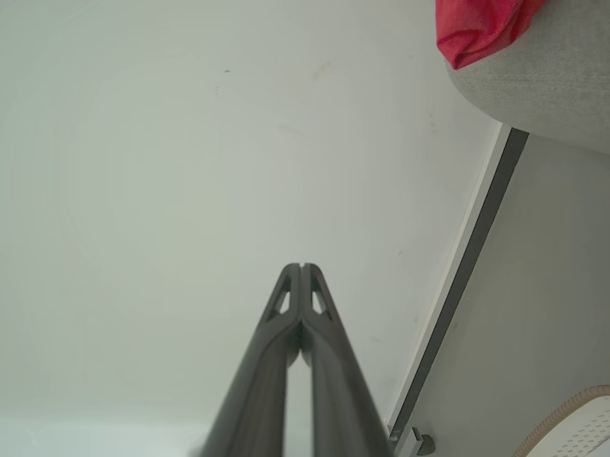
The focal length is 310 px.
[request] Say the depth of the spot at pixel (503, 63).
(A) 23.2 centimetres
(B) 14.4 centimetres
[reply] A
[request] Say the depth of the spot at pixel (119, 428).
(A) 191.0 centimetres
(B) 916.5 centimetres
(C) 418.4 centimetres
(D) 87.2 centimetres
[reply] D
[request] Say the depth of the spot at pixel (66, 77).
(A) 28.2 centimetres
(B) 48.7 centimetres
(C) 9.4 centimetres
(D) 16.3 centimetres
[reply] B
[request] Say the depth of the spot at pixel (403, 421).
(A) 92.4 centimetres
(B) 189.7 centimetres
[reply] A
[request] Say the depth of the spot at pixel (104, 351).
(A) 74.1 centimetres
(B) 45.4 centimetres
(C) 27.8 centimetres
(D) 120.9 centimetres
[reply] A
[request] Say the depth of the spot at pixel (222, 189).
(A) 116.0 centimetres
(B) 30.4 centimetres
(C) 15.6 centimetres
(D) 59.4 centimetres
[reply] D
